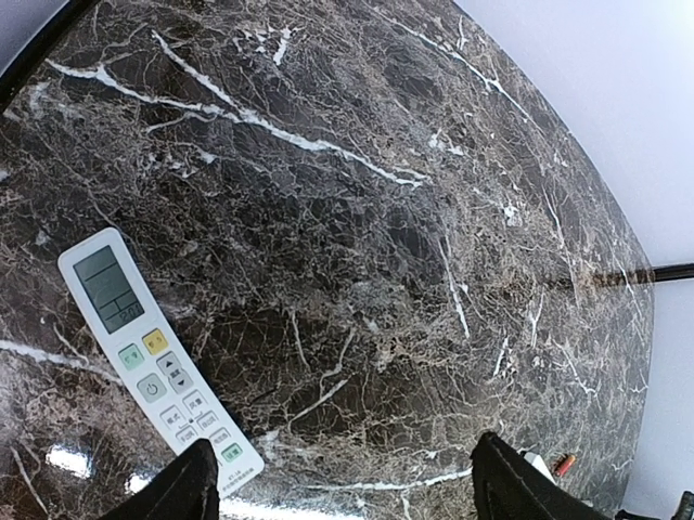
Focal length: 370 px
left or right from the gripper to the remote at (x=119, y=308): left
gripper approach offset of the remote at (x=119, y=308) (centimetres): 6.9
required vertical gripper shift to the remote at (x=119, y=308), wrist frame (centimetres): up by 0.4
